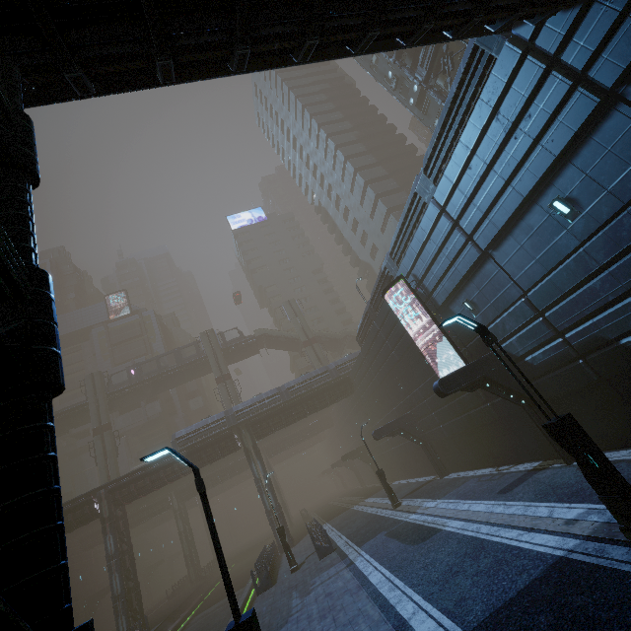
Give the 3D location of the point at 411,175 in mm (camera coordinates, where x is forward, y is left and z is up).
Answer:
(45875, -13978, 20285)

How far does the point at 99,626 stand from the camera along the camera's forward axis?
41.2 meters

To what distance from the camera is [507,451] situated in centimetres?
1650

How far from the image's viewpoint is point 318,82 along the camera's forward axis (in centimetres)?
5828

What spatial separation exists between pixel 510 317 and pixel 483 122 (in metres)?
7.47

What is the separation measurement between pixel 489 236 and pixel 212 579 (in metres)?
53.1

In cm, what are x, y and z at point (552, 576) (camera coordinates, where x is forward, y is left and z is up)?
(666, -501, -551)

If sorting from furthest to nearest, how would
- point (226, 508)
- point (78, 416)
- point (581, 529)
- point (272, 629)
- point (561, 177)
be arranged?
point (226, 508)
point (78, 416)
point (272, 629)
point (561, 177)
point (581, 529)

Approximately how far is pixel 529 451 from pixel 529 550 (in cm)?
850

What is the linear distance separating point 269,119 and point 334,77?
17608 mm

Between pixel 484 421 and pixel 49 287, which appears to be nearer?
pixel 49 287

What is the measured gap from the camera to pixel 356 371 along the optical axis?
33.3 m

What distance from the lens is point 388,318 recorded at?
74.2ft

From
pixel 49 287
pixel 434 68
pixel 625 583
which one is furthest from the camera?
pixel 434 68

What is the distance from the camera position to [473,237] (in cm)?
1329

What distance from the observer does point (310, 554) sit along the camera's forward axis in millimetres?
21672

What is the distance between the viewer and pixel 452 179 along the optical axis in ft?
43.4

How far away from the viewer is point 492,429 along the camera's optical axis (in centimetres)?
1695

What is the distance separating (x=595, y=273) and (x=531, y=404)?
20.1 ft

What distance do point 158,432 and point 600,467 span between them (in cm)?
6083

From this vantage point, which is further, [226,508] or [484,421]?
[226,508]

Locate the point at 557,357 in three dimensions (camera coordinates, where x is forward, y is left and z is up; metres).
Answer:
(11.76, -9.02, -1.56)

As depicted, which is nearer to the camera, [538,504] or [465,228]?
[538,504]
